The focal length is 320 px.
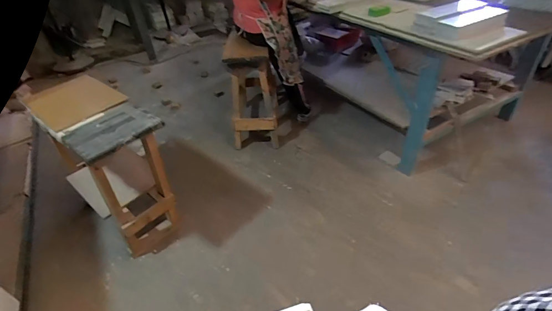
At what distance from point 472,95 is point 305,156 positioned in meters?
1.09

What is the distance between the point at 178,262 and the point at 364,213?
97.0cm

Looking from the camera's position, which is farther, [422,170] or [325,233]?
[422,170]

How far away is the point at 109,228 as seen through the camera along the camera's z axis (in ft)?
5.42

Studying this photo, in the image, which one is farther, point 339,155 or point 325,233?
point 339,155

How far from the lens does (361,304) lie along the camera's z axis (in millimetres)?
1339

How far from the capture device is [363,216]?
168.6 cm

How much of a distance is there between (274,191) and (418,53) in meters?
1.11

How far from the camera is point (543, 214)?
1.61 metres

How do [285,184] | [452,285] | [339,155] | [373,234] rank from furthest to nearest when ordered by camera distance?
[339,155], [285,184], [373,234], [452,285]

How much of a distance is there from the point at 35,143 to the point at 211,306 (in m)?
1.80

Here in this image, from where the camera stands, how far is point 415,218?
5.356 feet

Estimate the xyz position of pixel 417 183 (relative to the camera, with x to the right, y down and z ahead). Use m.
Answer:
(0.796, 0.158, 1.810)

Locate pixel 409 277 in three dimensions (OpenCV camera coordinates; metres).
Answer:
(0.584, 0.533, 1.398)

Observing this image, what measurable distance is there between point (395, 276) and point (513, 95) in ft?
5.24

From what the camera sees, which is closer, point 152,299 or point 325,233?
point 152,299

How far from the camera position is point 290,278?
1.44 m

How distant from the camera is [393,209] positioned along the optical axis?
1.70m

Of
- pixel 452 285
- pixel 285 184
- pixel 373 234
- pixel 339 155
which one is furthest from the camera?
pixel 339 155

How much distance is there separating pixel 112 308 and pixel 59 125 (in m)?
0.80

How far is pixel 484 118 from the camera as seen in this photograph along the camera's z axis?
207.8 centimetres

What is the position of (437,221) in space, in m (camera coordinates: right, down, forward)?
(0.806, 0.332, 1.607)

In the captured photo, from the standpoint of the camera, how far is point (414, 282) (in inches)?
54.26
